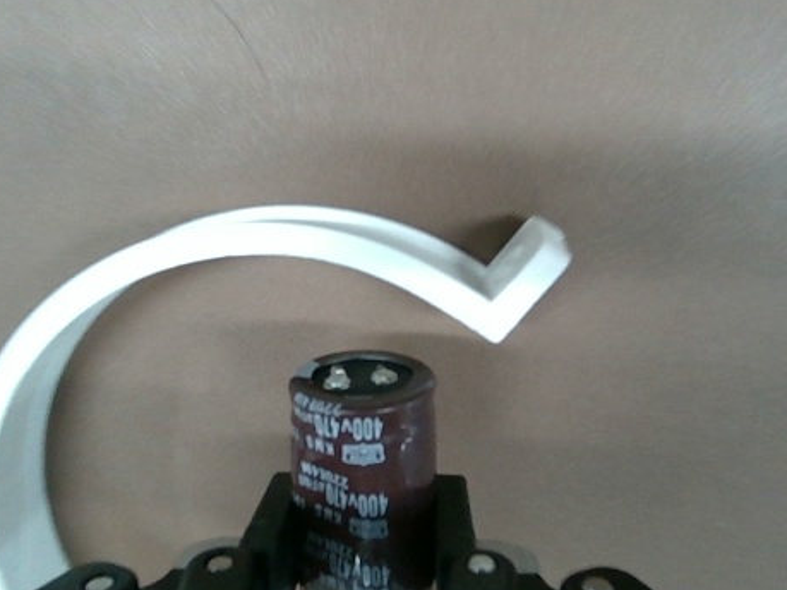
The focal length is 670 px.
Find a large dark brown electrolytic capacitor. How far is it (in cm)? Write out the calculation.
Pixel: (362, 405)
Edges: (300, 508), (432, 508)
Apparent size = 432 - 300 = 132 px
Physical size ≈ 2.7 cm
Distance from the camera = focal length · physical size / apparent size = 670 · 2.7 / 132 = 13.7 cm
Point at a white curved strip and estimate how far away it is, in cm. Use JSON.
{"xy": [9, 530], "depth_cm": 17.2}
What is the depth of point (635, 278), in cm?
16.9
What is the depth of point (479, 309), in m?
0.15
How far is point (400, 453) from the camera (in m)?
0.13
